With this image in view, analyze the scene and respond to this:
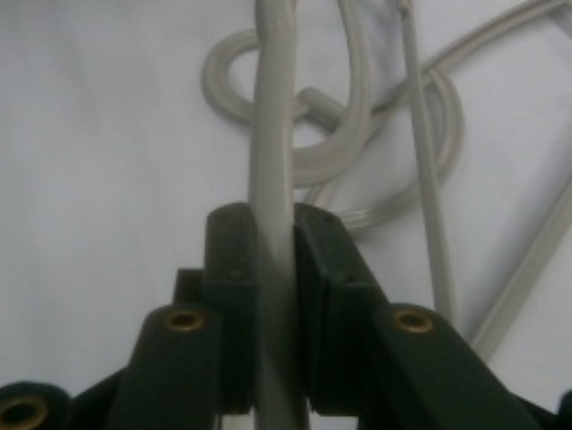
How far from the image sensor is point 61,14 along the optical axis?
0.254 meters

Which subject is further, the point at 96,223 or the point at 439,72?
the point at 439,72

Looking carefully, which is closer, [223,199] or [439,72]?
[223,199]

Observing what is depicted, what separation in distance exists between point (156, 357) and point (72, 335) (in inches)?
5.87

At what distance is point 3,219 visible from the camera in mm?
203

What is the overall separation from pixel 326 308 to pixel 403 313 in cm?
1.2

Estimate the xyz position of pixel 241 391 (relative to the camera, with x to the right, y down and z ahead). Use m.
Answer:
(-0.007, 0.028, 0.076)

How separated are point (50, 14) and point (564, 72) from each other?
286 millimetres

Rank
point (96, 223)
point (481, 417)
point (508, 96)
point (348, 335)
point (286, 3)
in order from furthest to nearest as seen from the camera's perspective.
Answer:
1. point (508, 96)
2. point (96, 223)
3. point (286, 3)
4. point (348, 335)
5. point (481, 417)

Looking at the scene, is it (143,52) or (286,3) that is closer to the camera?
(286,3)

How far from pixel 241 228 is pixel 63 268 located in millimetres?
140

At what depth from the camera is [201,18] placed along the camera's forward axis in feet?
0.873

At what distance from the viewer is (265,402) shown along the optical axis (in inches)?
3.31

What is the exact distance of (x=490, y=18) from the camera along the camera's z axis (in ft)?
0.969

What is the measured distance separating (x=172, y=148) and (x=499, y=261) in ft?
0.525

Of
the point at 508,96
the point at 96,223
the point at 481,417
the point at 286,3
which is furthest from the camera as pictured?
the point at 508,96

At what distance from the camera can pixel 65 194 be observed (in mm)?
212

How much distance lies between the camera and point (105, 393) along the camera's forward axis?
63mm

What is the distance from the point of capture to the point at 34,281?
19.4 cm

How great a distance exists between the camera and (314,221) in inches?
3.76

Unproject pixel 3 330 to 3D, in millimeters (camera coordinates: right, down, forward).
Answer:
(-116, 48, 184)

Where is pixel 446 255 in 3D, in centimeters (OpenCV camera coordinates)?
(7.0, 1.8, 22.7)

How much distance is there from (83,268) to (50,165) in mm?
55
